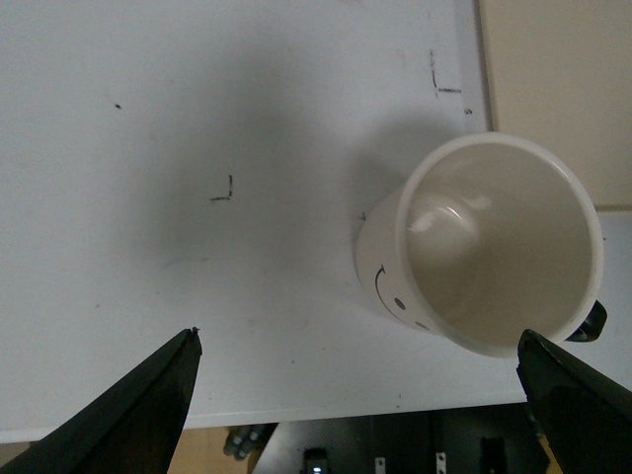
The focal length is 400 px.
- Tell me which way, left or right, the TCP should go for the mug near (485, 243).
- right
- Camera distance of the mug near (485, 243)?
- approx. 9.5 in
